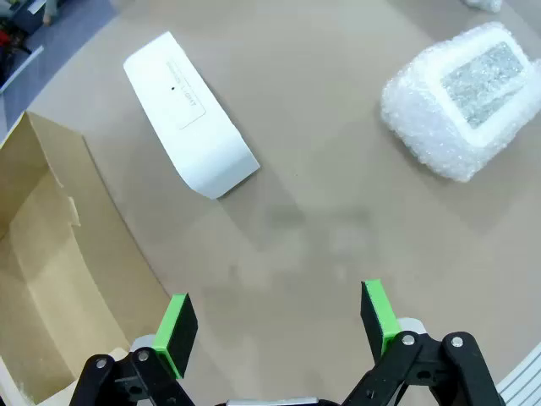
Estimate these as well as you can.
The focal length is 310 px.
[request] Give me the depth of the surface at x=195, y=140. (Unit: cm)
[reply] about 19.1 centimetres
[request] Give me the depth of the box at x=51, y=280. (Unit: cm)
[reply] about 28.0 centimetres
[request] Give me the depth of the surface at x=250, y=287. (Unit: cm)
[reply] about 24.8 centimetres
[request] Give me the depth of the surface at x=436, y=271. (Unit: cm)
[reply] about 22.6 centimetres
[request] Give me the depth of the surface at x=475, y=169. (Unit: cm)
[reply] about 17.9 centimetres
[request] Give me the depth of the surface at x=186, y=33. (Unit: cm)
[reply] about 28.5 centimetres
